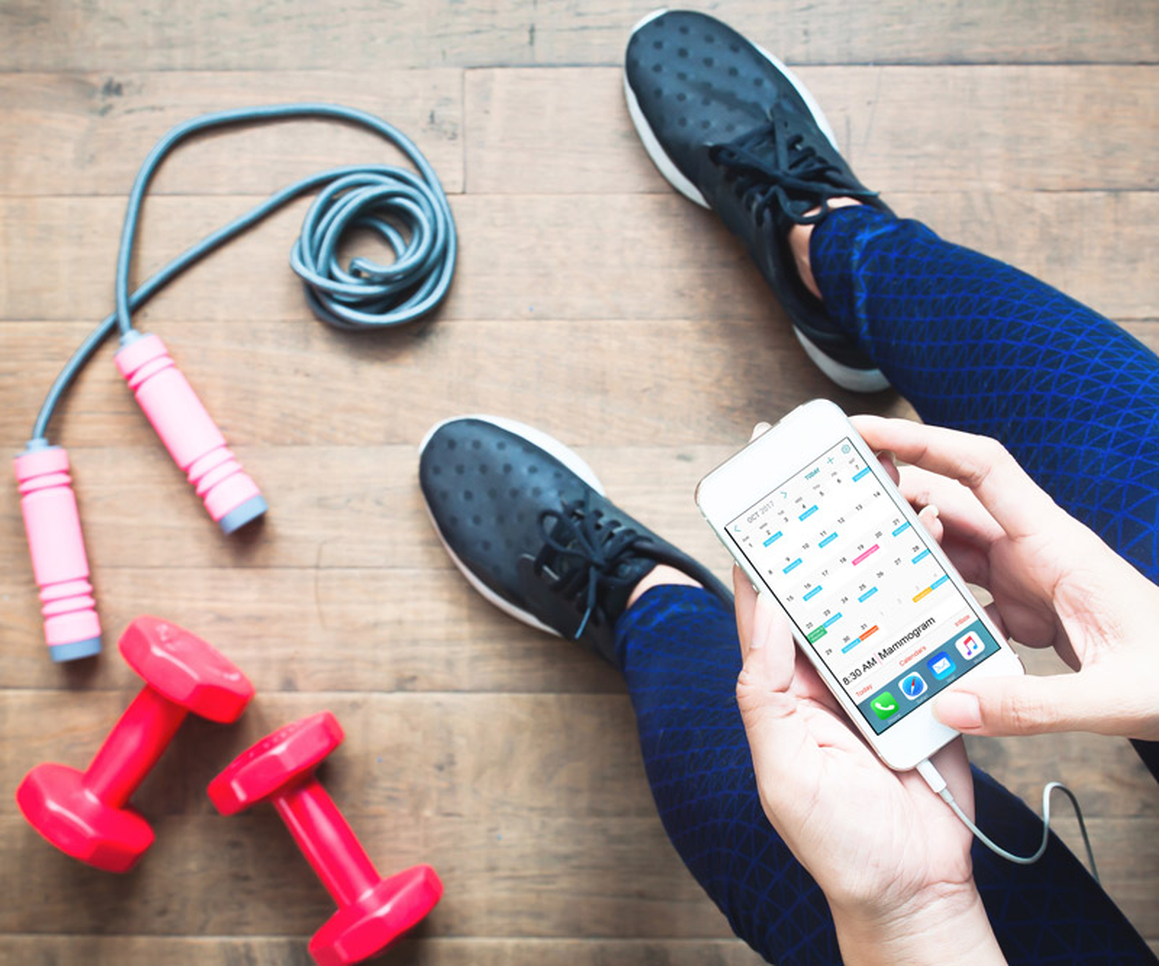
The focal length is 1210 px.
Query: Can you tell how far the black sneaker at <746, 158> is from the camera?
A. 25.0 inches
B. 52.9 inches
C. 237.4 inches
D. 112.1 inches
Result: A
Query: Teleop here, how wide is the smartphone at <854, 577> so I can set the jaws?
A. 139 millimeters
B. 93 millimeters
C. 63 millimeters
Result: C
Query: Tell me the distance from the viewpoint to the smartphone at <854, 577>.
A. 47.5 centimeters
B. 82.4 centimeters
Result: A
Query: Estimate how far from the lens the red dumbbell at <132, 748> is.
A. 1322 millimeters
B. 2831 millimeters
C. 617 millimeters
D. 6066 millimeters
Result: C
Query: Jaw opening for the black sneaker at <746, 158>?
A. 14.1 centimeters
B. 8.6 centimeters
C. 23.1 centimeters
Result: B
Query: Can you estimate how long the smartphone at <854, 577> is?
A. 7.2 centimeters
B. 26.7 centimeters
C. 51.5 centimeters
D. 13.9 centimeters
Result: D
